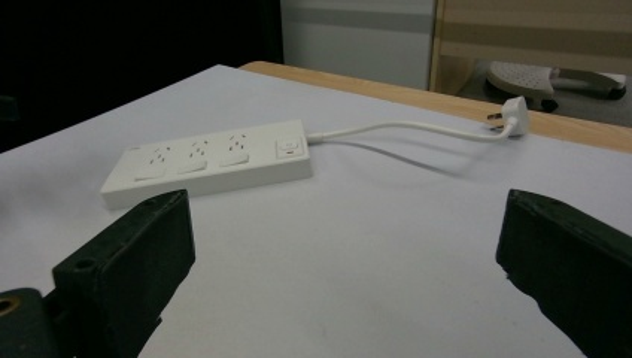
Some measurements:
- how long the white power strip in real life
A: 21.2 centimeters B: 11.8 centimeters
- A
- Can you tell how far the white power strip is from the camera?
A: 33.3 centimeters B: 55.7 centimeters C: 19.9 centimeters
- A
